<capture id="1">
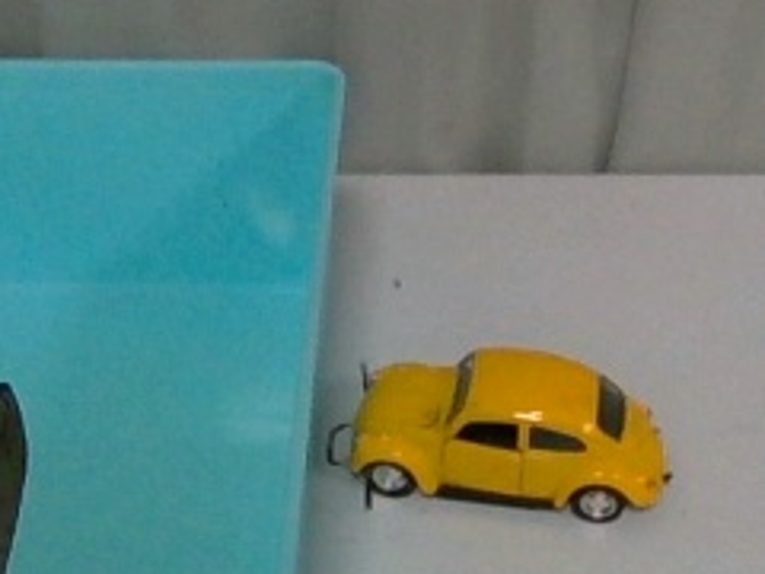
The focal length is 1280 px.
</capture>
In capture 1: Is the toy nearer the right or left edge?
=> right
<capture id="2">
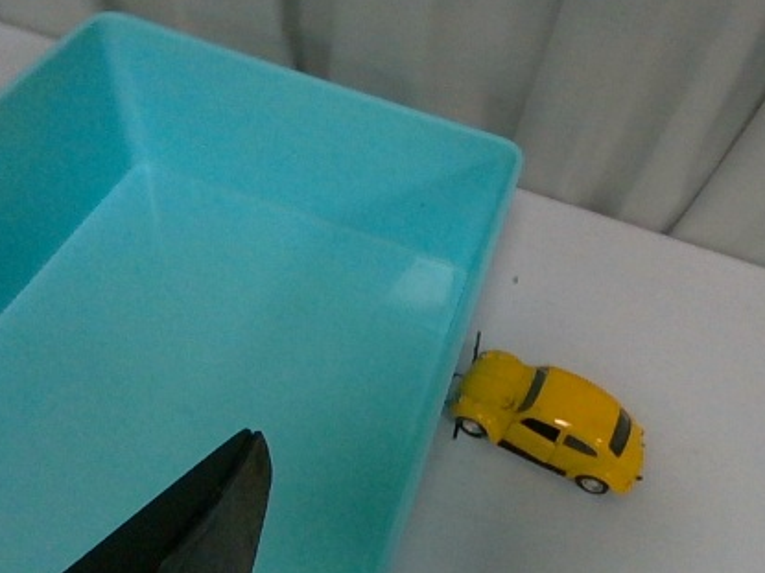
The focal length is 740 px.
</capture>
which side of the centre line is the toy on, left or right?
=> right
